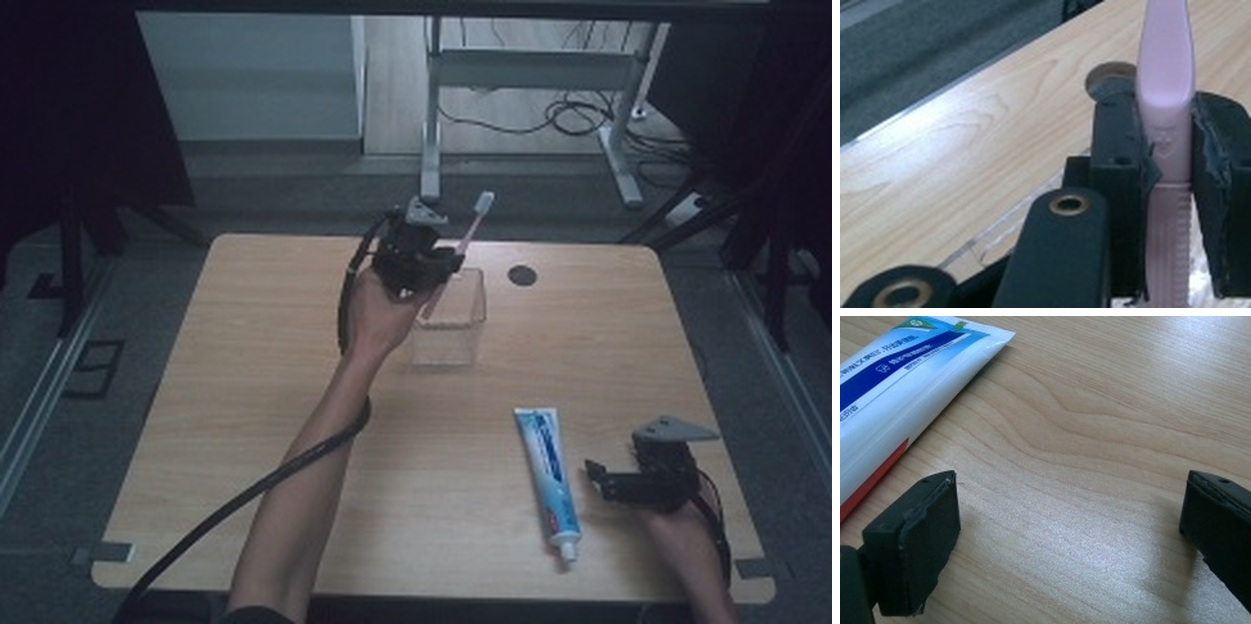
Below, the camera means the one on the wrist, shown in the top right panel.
(1) Could you figure out which of the spot at pixel (x=871, y=168) and the handle at (x=1164, y=113) is farther away? Reply in plain English.
Solution: Of the spot at pixel (x=871, y=168) and the handle at (x=1164, y=113), the one farther from the camera is the spot at pixel (x=871, y=168).
(2) depth of the spot at pixel (x=1025, y=71)
(Unit: m) Reply in plain English.
Solution: The spot at pixel (x=1025, y=71) is at a depth of 0.383 m.
(3) Which has the larger depth value, the spot at pixel (x=869, y=192) or the spot at pixel (x=1019, y=56)? Reply in plain English.
Solution: Looking at the spot at pixel (x=869, y=192) and the spot at pixel (x=1019, y=56), the one further back is the spot at pixel (x=1019, y=56).
(4) the depth at the spot at pixel (x=1137, y=104)? (Unit: m) Reply in plain English.
Solution: Relative to the camera, the spot at pixel (x=1137, y=104) sits at a depth of 0.093 m.
(5) Range to the spot at pixel (x=1098, y=34)? (Unit: m) Reply in plain English.
Solution: The image puts the spot at pixel (x=1098, y=34) at a depth of 0.401 m.
(6) Taking 0.04 m as the threshold, is the spot at pixel (x=1225, y=135) beyond it from the camera? (Y/N)
Solution: Y
